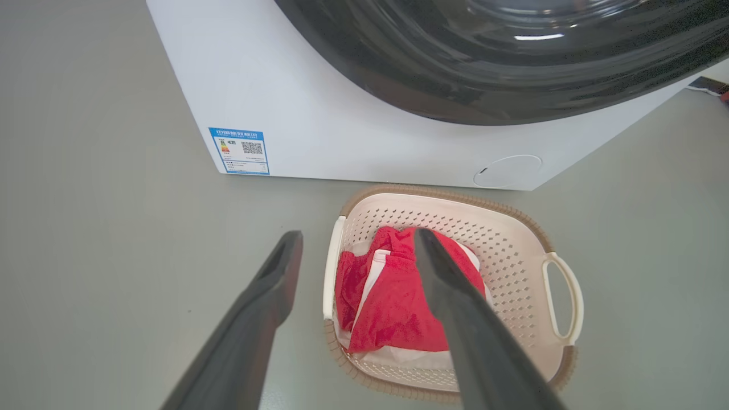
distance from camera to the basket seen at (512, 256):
0.46 m
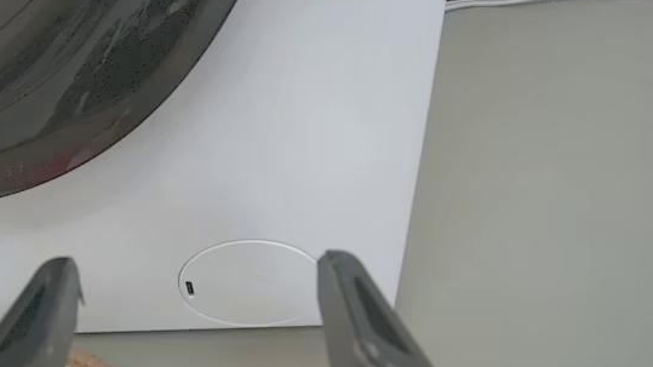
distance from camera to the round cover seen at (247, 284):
0.48 m
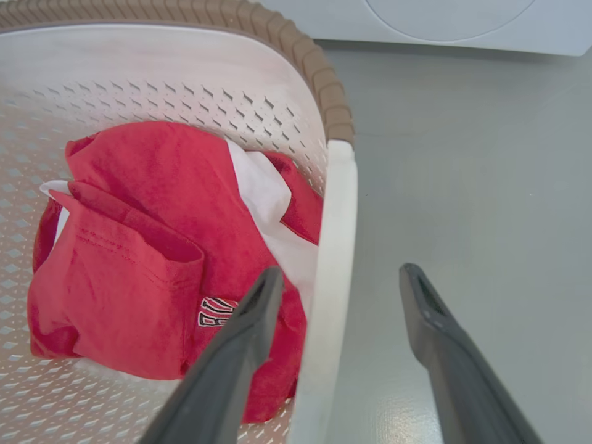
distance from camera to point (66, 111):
0.23 m
